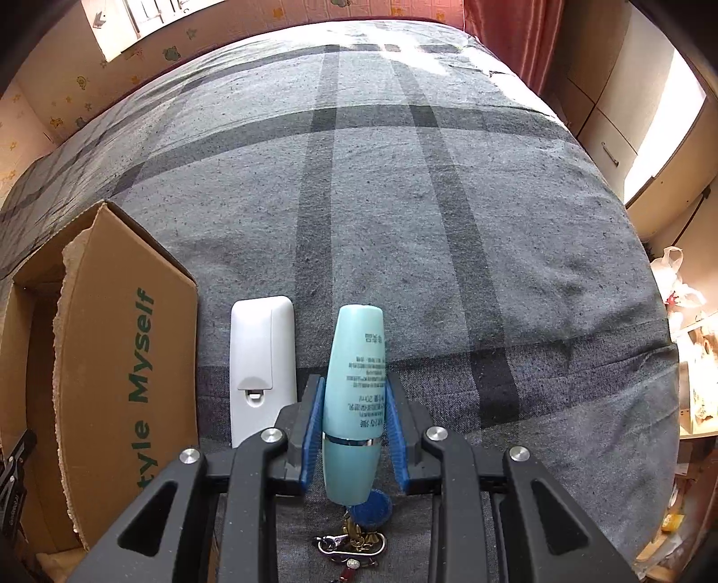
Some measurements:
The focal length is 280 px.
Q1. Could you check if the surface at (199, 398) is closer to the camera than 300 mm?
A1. yes

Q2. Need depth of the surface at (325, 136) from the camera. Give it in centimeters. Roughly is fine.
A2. approximately 25 cm

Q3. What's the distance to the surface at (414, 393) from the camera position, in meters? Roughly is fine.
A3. approximately 0.16 m

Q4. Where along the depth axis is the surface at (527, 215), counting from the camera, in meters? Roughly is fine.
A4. approximately 0.20 m

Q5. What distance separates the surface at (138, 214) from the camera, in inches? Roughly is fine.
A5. approximately 9 in

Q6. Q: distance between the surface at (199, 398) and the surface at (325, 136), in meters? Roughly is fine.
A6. approximately 0.27 m

